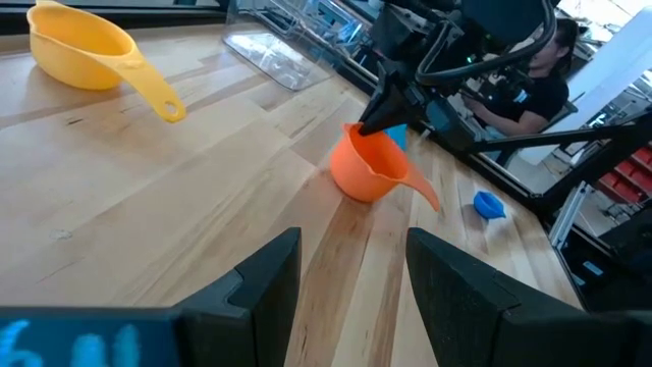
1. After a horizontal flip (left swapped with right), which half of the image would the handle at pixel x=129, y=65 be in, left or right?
right
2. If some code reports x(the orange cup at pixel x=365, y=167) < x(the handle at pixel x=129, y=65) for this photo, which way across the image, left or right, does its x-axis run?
left
